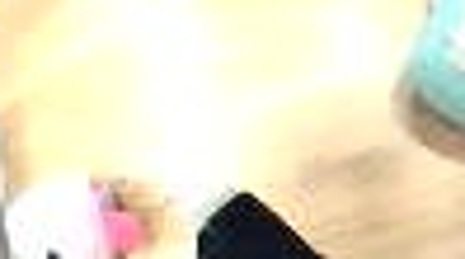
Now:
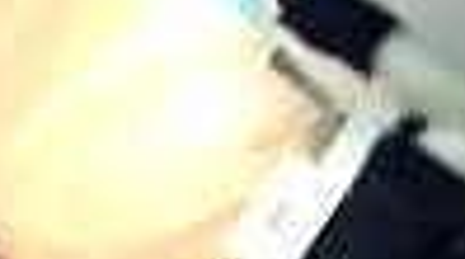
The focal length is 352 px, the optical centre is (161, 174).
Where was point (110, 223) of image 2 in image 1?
[303, 160]
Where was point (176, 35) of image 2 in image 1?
[366, 70]
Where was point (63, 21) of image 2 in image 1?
[292, 52]
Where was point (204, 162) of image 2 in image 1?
[374, 123]
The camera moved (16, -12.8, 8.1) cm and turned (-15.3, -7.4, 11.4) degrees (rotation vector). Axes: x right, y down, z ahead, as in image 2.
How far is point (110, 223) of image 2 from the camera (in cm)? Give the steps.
Same point in image 1: (303, 160)
Lens distortion: too large to triangulate
Estimated depth ≈ 16.1 cm
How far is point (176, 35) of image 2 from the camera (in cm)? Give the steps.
Same point in image 1: (366, 70)
Lens distortion: too large to triangulate
Estimated depth ≈ 11.1 cm
